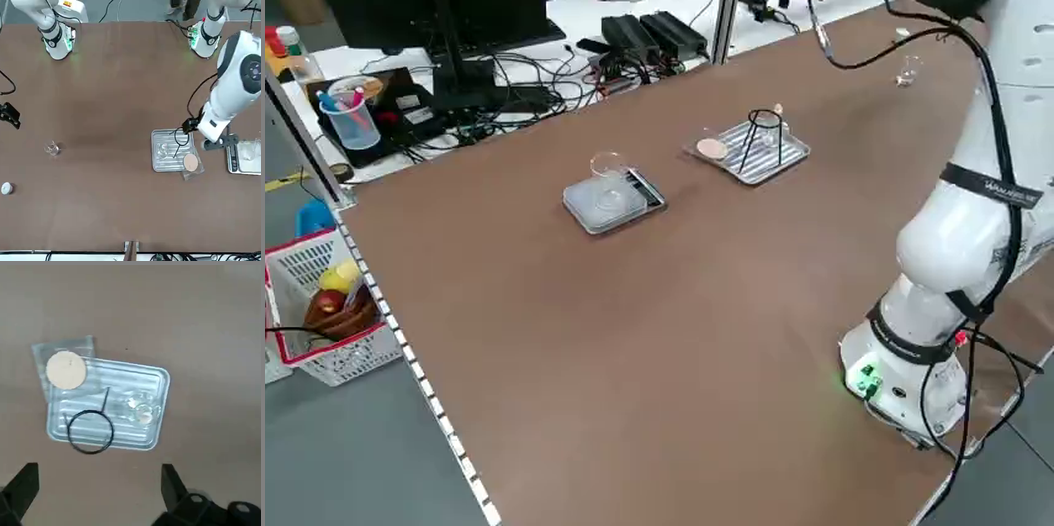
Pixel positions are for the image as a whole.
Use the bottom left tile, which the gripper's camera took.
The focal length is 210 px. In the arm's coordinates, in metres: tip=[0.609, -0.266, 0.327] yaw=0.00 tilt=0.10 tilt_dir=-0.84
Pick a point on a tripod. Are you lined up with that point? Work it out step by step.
Tripod: at (89, 431)
Going straight down, the gripper lands at: (101, 392)
Gap right in the image ≈ -0.028 m
Gap up in the image ≈ -0.092 m
Image right, in the arm's axes = (cos(yaw), sin(yaw)) = (cos(0.00), sin(0.00)) = (1.000, 0.000)
Image up, in the arm's axes = (-sin(yaw), cos(yaw)) = (0.000, 1.000)
Move = gap right · image right + gap up · image up = -0.028 · (1.000, 0.000) + (-0.092) · (0.000, 1.000) = (-0.028, -0.092) m
Target = tip + move = (0.609, -0.266) + (-0.028, -0.092) = (0.581, -0.358) m
Length of the move = √((-0.028)² + (-0.092)²) = 0.096 m
Lined up (within 0.02 m)? 0.096 ≥ 0.02, so no
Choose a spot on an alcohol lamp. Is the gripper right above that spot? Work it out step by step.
Alcohol lamp: at (139, 408)
Going straight down, the gripper lands at: (101, 392)
Gap right in the image ≈ 0.088 m
Gap up in the image ≈ -0.038 m
Image right, in the arm's axes = (cos(yaw), sin(yaw)) = (cos(0.00), sin(0.00)) = (1.000, 0.000)
Image up, in the arm's axes = (-sin(yaw), cos(yaw)) = (0.000, 1.000)
Move = gap right · image right + gap up · image up = 0.088 · (1.000, 0.000) + (-0.038) · (0.000, 1.000) = (0.088, -0.038) m
Target = tip + move = (0.609, -0.266) + (0.088, -0.038) = (0.697, -0.304) m
Length of the move = √(0.088² + (-0.038)²) = 0.096 m
Lined up (within 0.02 m)? 0.096 ≥ 0.02, so no
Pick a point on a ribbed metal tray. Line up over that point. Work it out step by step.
Ribbed metal tray: at (152, 382)
Going straight down, the gripper lands at: (101, 392)
Gap right in the image ≈ 0.116 m
Gap up in the image ≈ 0.022 m
Image right, in the arm's axes = (cos(yaw), sin(yaw)) = (cos(0.00), sin(0.00)) = (1.000, 0.000)
Image up, in the arm's axes = (-sin(yaw), cos(yaw)) = (0.000, 1.000)
Move = gap right · image right + gap up · image up = 0.116 · (1.000, 0.000) + 0.022 · (0.000, 1.000) = (0.116, 0.022) m
Target = tip + move = (0.609, -0.266) + (0.116, 0.022) = (0.725, -0.244) m
Length of the move = √(0.116² + 0.022²) = 0.118 m
Lined up to begin with (within 0.02 m)? 0.118 ≥ 0.02, so no
